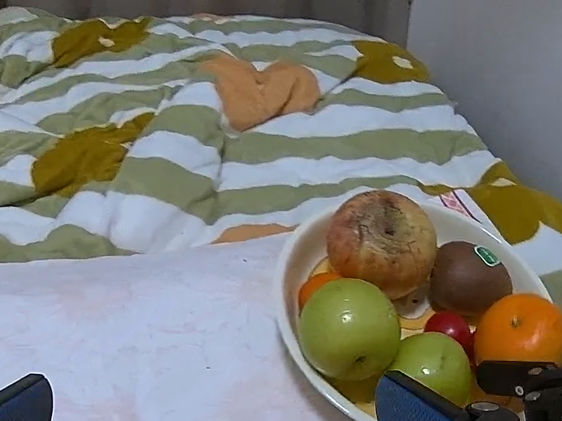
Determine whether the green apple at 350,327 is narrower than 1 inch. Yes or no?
No
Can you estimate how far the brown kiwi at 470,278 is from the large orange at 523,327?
2.8 inches
